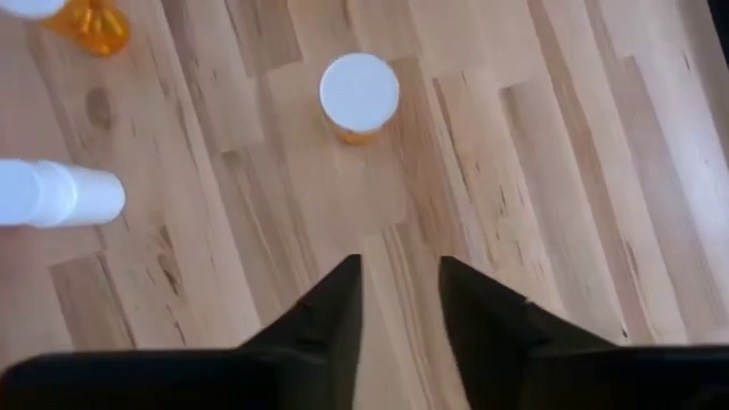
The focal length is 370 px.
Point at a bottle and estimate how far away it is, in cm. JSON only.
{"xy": [359, 93], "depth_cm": 21.1}
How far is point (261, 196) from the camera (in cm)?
27.3
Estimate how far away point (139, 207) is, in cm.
26.8
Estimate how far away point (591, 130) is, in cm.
28.6
